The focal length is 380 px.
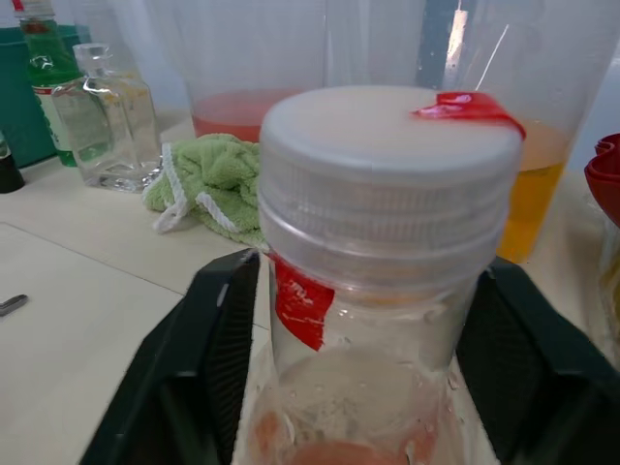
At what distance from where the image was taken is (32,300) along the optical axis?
0.292m

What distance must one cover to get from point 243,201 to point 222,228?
0.032 m

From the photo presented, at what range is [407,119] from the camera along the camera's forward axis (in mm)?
65

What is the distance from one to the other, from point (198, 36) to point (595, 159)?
13.61 inches

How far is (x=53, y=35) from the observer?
1.419 feet

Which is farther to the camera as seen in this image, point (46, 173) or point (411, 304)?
point (46, 173)

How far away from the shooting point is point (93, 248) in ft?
1.146

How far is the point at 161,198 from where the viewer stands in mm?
382

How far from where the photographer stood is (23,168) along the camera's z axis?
49.1 centimetres

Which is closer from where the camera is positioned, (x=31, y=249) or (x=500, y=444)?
(x=500, y=444)

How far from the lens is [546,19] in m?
0.207

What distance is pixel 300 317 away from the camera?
0.070 metres

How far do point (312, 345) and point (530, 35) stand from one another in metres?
0.225

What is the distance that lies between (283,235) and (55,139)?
1.784ft

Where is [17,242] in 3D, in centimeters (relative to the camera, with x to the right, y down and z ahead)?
(-28.1, 1.4, 35.7)

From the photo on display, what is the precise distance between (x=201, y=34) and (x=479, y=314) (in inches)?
14.56

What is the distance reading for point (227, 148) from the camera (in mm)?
367

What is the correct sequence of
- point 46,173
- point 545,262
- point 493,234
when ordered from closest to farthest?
point 493,234 < point 545,262 < point 46,173

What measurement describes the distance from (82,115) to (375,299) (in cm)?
46.4

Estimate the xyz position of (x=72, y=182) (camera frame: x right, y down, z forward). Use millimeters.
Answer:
(-296, -56, 463)

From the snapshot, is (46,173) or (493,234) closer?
(493,234)

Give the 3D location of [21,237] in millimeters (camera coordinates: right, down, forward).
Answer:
(-282, 10, 363)

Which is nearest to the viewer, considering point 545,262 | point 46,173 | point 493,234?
point 493,234
